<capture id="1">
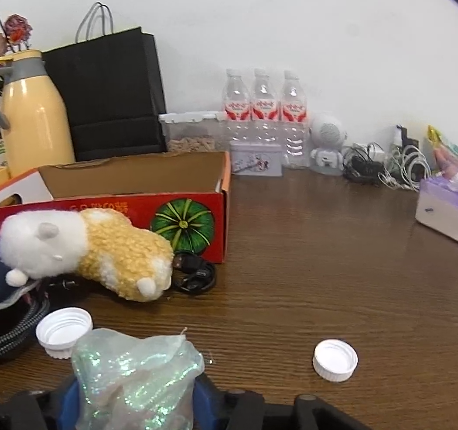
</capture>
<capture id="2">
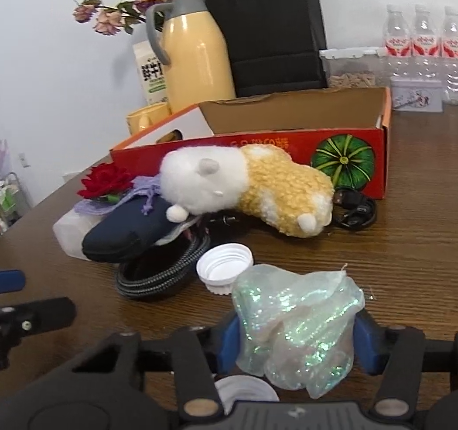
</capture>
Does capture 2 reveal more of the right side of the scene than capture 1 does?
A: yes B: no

B

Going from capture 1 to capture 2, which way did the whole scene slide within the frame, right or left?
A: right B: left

A

